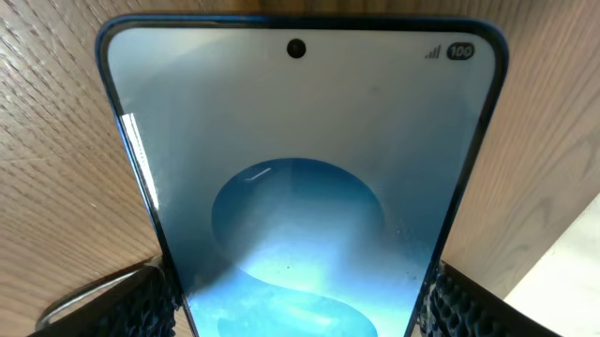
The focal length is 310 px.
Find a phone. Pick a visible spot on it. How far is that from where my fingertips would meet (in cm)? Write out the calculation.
Where the fingertips would meet: pixel (299, 276), depth ~ 9.5 cm
Phone: pixel (303, 122), depth ~ 6.7 cm
Forward = object depth - fingertip depth = 6.7 - 9.5 = -2.8 cm
Right of the fingertips ~ 0.1 cm
Down from the fingertips ~ -4.4 cm
Straight-line distance = sqrt(forward**2 + right**2 + down**2) = sqrt((-2.8)**2 + 0.1**2 + (-4.4)**2) = 5.2 cm
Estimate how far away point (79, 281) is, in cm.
16.7
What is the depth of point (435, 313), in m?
0.09
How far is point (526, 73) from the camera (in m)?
0.17
